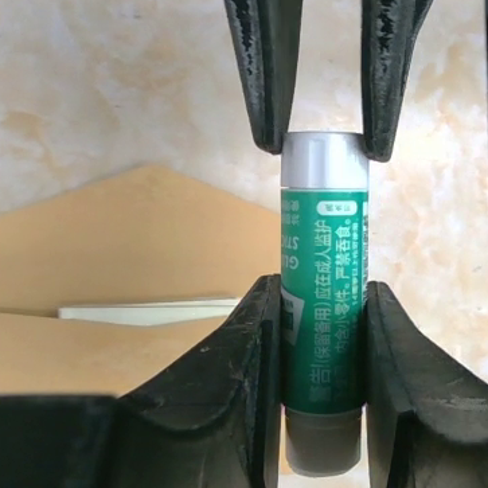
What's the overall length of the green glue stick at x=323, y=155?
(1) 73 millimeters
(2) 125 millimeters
1
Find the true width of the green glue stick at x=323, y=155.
17 millimeters
